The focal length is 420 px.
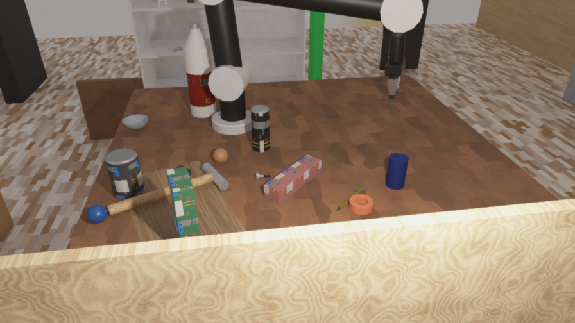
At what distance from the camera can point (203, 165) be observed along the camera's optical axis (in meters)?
1.141

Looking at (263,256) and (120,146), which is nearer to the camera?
(263,256)

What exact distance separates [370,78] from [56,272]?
5.117 feet

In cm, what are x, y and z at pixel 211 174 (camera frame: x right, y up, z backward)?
(-19.9, -3.4, -109.9)

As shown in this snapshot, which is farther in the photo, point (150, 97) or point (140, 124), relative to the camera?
point (150, 97)

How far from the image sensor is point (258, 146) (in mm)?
1234

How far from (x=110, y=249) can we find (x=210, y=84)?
87.8 centimetres

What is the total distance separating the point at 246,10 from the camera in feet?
7.529

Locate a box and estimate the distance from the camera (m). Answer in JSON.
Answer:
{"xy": [183, 202], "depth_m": 0.798}

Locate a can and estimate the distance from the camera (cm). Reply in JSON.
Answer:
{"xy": [124, 173], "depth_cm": 100.2}

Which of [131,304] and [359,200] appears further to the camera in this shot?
[359,200]

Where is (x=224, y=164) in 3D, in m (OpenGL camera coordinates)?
(-0.179, -0.008, -1.192)

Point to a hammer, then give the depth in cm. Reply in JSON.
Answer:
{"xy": [165, 191], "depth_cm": 103.7}

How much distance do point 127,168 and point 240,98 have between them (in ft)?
1.488

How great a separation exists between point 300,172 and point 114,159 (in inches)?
17.79

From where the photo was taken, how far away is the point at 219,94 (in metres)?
1.289

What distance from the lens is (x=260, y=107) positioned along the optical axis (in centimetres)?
120.2

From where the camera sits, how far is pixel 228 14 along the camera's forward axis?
3.920ft

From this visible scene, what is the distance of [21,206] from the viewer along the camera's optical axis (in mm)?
2146

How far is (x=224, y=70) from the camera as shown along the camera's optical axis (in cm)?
124.6

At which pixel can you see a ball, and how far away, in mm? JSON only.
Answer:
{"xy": [220, 155], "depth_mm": 1171}
